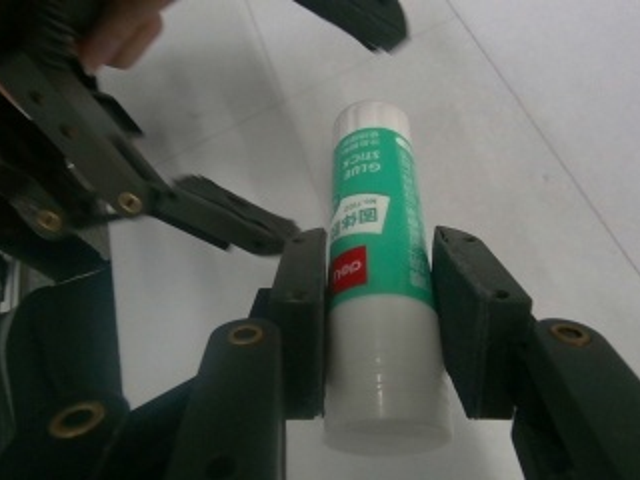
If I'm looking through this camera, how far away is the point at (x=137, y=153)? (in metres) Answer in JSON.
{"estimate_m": 0.120}

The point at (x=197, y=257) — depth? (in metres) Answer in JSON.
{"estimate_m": 0.199}

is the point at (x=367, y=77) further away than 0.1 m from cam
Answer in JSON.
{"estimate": true}

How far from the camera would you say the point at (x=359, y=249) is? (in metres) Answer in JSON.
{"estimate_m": 0.085}

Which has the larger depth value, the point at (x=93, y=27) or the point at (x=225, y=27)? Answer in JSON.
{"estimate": "point at (x=225, y=27)"}

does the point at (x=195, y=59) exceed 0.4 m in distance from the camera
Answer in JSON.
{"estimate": false}

